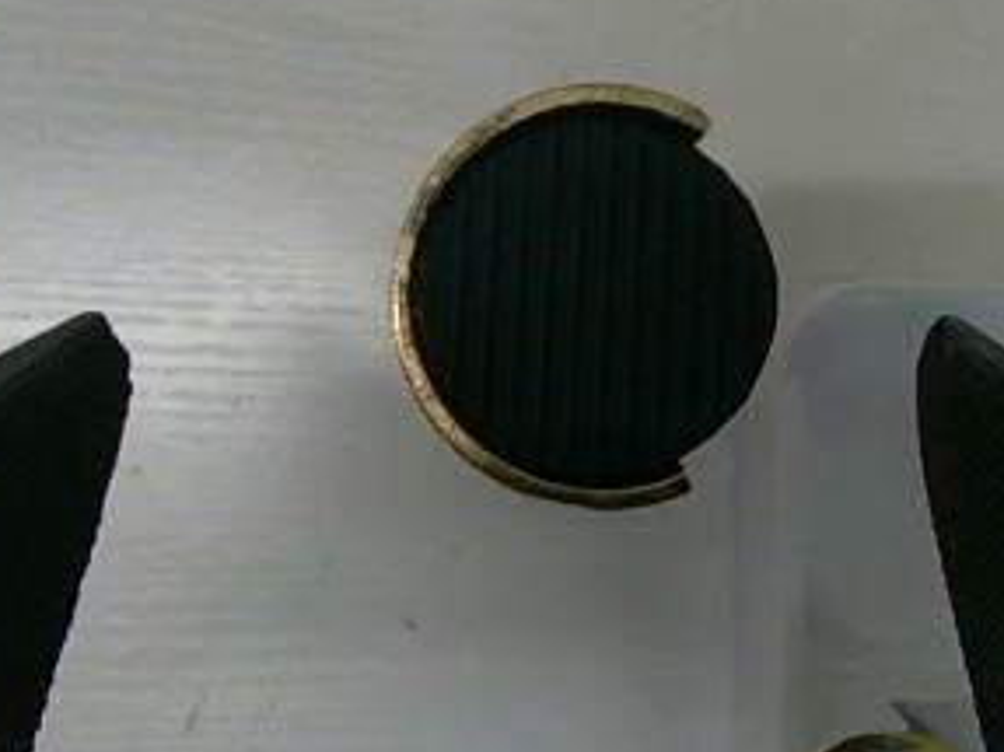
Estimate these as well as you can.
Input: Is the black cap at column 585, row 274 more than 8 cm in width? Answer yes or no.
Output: no
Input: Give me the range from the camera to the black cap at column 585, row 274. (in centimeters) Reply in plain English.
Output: The distance from the camera to the black cap at column 585, row 274 comes out to 14.0 cm.
